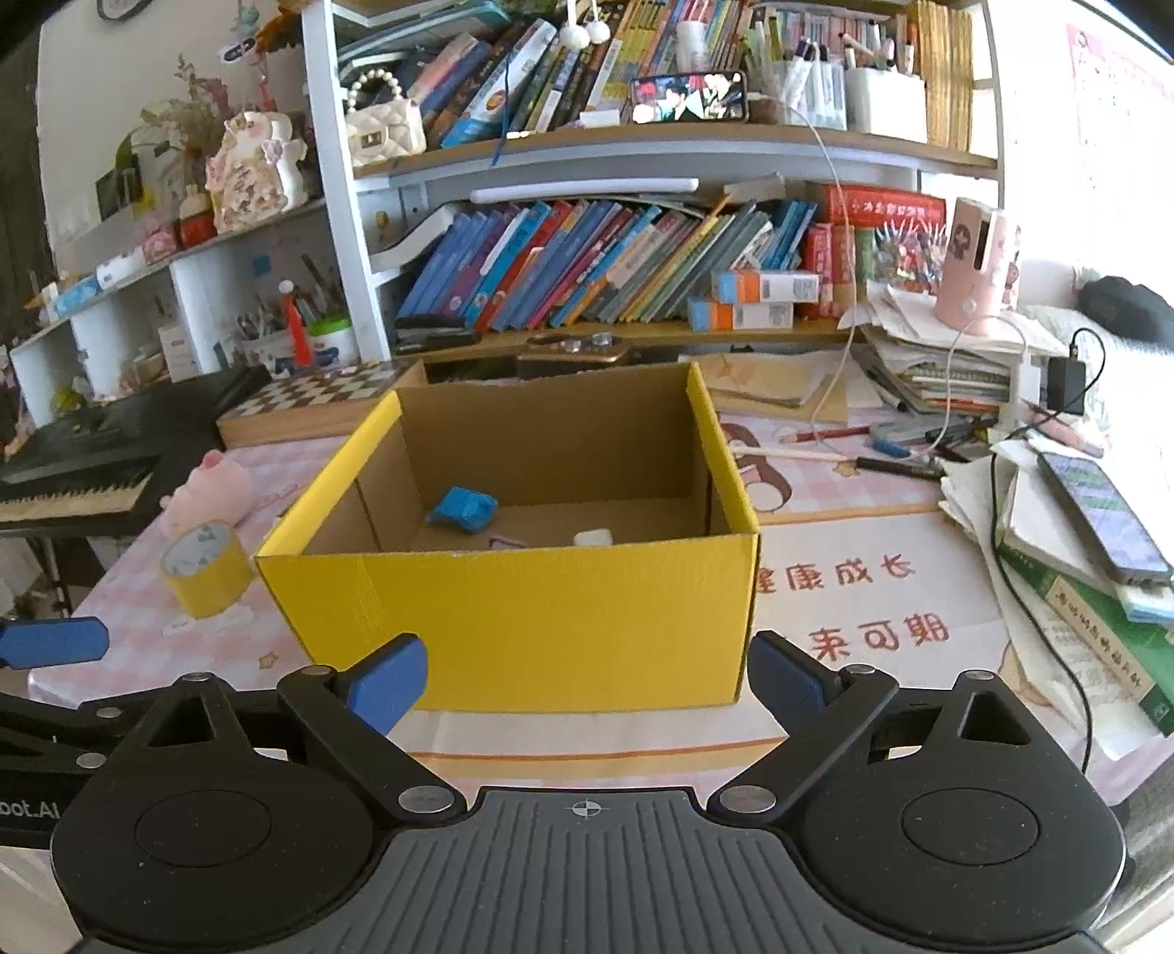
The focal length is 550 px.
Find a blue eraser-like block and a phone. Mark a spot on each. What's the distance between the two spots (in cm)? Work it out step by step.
Blue eraser-like block: pixel (462, 508), depth ≈ 42.5 cm
Phone: pixel (679, 97), depth ≈ 54.7 cm
Difference in the image plane ≈ 56.2 cm
Depth difference = 54.7 - 42.5 = 12.2 cm
Total distance = √(difference in the image plane² + depth difference²) = √(56.2² + 12.2²) = 57.5 cm
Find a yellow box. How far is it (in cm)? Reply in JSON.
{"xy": [642, 621], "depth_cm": 24.2}
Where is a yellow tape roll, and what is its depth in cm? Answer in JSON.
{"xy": [221, 564], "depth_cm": 37.4}
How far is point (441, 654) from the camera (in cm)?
26.0
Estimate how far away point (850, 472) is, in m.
0.459
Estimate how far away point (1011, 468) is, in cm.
37.0
